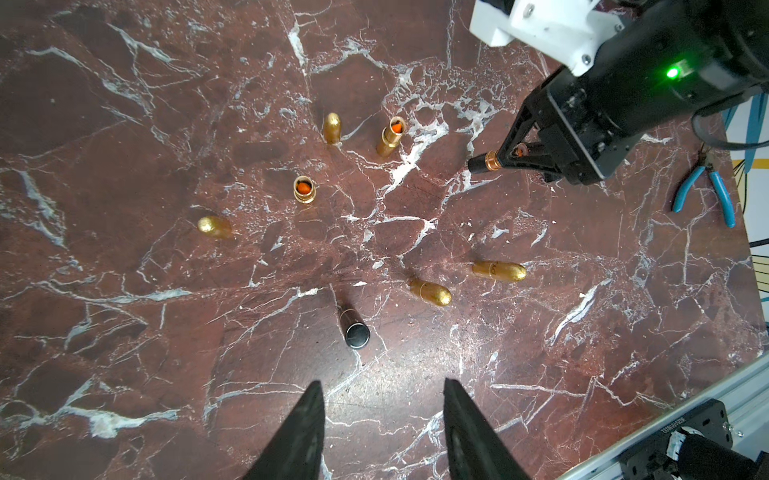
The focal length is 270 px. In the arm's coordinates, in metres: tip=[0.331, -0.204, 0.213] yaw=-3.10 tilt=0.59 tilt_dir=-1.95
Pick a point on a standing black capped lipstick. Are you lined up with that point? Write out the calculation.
Standing black capped lipstick: pixel (353, 329)
Going straight down, the gripper lands at: (334, 302)
Gap right in the image ~ 0.008 m
Gap up in the image ~ -0.007 m
Image right, in the arm's axes = (cos(yaw), sin(yaw)) = (cos(-3.10), sin(-3.10)) = (-0.999, -0.042)
Image up, in the arm's axes = (-sin(yaw), cos(yaw)) = (0.042, -0.999)
Move = gap right * image right + gap up * image up = 0.008 * (-0.999, -0.042) + (-0.007) * (0.042, -0.999) = (-0.008, 0.007) m
Goal = tip + move = (0.331, -0.204) + (-0.008, 0.007) = (0.323, -0.197) m
Length of the move = sqrt((-0.008)**2 + 0.007**2) = 0.011 m
Lined up (within 0.02 m)? 0.011 < 0.02, so yes
